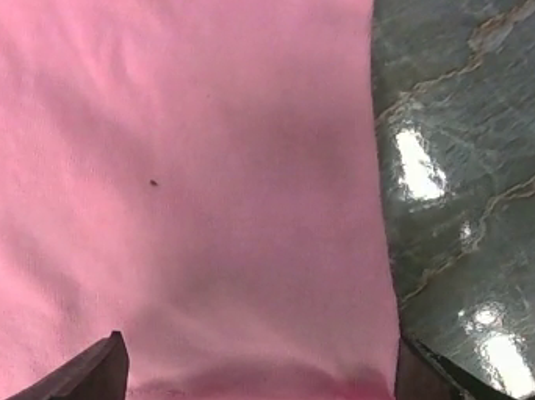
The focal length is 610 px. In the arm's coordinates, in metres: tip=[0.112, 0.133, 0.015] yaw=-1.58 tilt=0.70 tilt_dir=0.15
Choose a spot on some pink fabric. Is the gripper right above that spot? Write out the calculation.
Pink fabric: pixel (71, 116)
Going straight down, the gripper lands at: (262, 346)
Gap right in the picture ≈ -0.047 m
Gap up in the picture ≈ 0.057 m
Picture right, in the arm's axes = (cos(yaw), sin(yaw)) = (cos(-1.58), sin(-1.58)) = (-0.009, -1.000)
Picture up, in the arm's axes = (-sin(yaw), cos(yaw)) = (1.000, -0.009)
Move = gap right × picture right + gap up × picture up = -0.047 × (-0.009, -1.000) + 0.057 × (1.000, -0.009) = (0.057, 0.046) m
New position = tip + move = (0.112, 0.133) + (0.057, 0.046) = (0.169, 0.179) m
Length of the move = √(0.057² + 0.046²) = 0.073 m
Lined up (within 0.02 m)? 0.073 ≥ 0.02, so no
